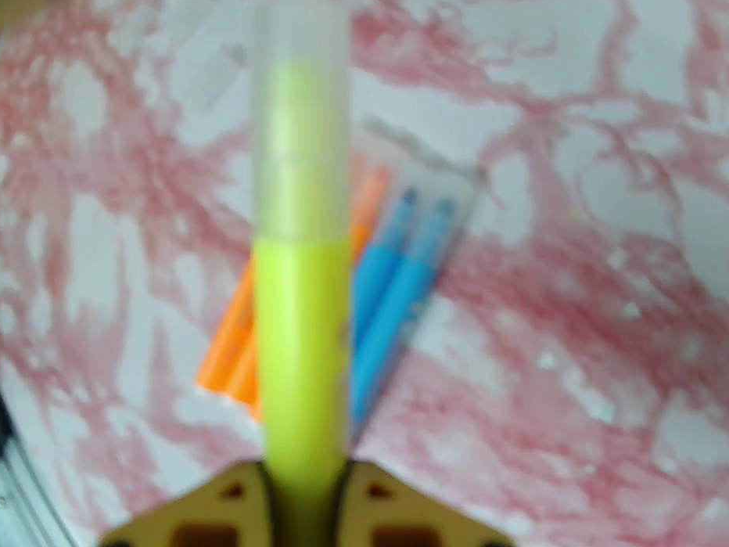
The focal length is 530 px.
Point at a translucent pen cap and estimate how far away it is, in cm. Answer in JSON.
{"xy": [301, 33], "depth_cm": 7.1}
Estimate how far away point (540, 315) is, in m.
0.177
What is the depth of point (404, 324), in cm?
19.1
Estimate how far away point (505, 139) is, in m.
0.194
